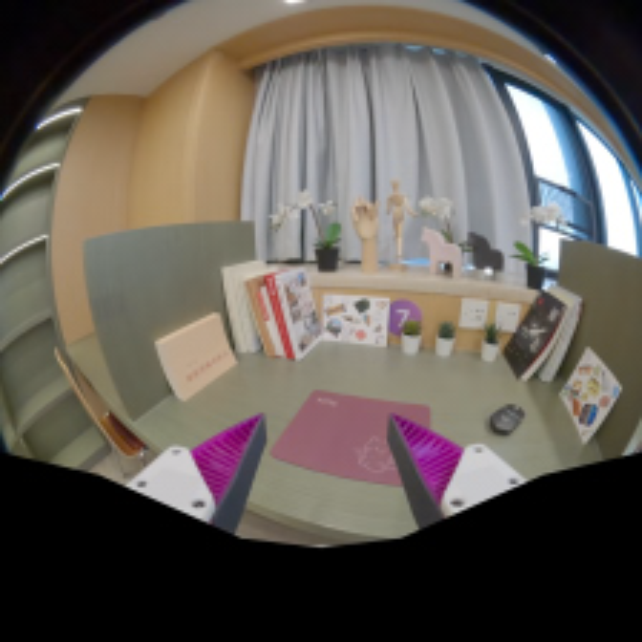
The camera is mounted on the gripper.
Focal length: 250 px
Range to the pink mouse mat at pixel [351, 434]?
roughly 41 centimetres
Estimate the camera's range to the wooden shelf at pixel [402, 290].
roughly 72 centimetres
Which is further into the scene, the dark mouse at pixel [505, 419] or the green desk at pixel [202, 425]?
the green desk
